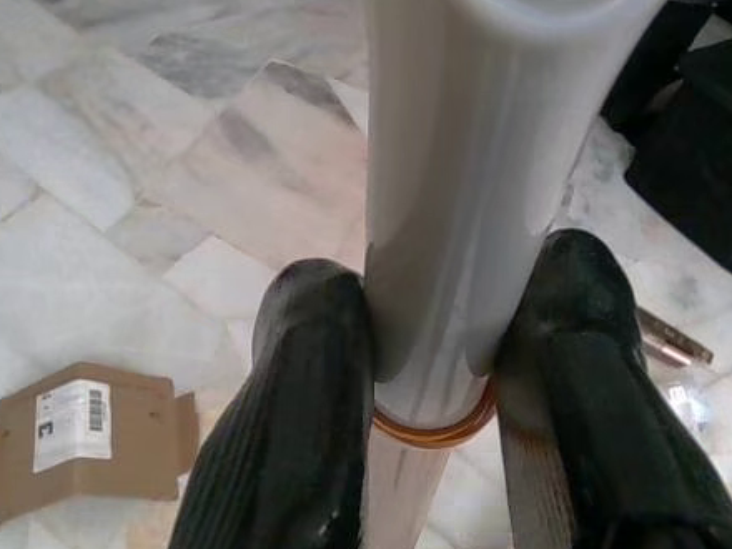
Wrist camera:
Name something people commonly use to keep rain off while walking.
An umbrella

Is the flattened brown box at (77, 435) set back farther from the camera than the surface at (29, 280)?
no

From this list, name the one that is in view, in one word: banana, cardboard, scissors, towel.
Cardboard

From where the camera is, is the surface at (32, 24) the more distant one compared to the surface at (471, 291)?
yes

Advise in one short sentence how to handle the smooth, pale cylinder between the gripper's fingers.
Grip it evenly from both sides and keep it steady so it doesn't slip.

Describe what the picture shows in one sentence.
Two black gripper fingers hold a shiny, pale cylinder above a marble-patterned floor, with a brown piece with a white label at the lower left and dark objects at the upper right.

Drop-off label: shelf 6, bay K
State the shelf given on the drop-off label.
Shelf 6

